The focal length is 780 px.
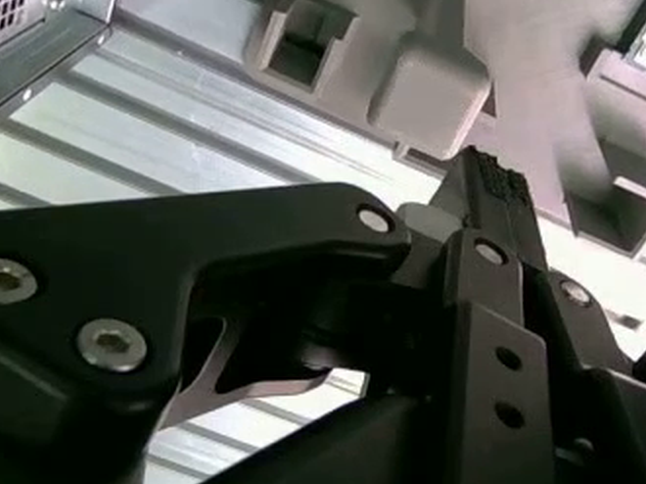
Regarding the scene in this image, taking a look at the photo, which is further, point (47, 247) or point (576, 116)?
point (576, 116)

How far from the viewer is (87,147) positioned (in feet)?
1.369

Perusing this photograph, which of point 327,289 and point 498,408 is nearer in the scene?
point 498,408

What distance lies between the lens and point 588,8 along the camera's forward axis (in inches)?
13.10

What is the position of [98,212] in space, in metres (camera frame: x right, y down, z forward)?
(-0.026, -0.003, 0.094)

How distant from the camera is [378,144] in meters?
0.391

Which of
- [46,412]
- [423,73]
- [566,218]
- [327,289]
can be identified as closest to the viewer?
[46,412]

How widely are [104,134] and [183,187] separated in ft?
0.152

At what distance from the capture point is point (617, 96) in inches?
13.82

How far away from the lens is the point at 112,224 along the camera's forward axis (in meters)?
0.093

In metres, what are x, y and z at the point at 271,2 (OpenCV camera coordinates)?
(-0.023, -0.108, 0.358)

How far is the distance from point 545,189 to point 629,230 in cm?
4.7

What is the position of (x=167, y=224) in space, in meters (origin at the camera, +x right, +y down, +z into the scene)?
(-0.019, -0.002, 0.097)

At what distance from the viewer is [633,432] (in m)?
0.087

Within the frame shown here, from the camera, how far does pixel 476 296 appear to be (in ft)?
0.357

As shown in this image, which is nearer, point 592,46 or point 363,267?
point 363,267

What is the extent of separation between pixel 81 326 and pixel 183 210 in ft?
0.087

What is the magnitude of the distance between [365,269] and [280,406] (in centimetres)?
39.4

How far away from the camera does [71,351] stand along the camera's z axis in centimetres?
7.4

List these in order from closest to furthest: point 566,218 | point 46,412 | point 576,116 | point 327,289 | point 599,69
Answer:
point 46,412 < point 327,289 < point 599,69 < point 576,116 < point 566,218

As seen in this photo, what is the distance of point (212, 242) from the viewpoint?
0.097 metres

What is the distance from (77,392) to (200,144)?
343 millimetres
